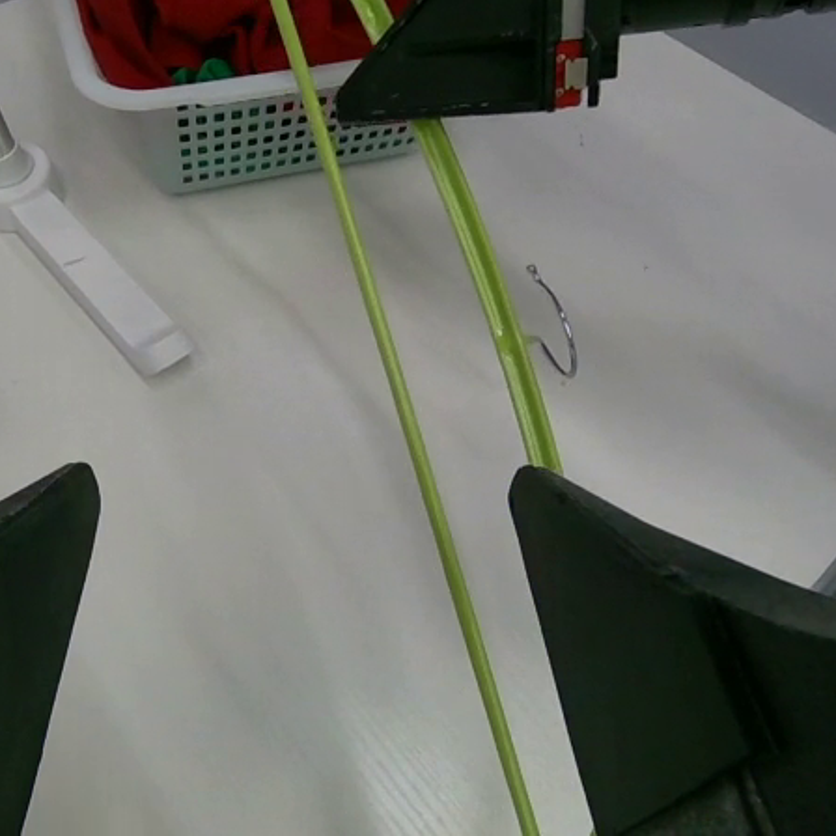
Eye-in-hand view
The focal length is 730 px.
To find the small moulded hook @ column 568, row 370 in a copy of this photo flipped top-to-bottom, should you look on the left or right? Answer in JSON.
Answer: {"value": "right"}
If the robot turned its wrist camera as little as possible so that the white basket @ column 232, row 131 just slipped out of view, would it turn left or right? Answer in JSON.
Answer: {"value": "right"}
